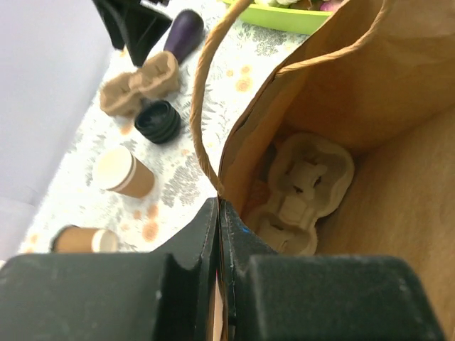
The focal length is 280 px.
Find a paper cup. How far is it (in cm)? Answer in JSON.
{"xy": [119, 173], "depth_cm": 50.8}
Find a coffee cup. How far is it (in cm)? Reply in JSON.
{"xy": [73, 239], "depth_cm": 52.8}
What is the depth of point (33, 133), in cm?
70.5
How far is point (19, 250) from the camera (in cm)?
68.8
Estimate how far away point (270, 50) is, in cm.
61.3
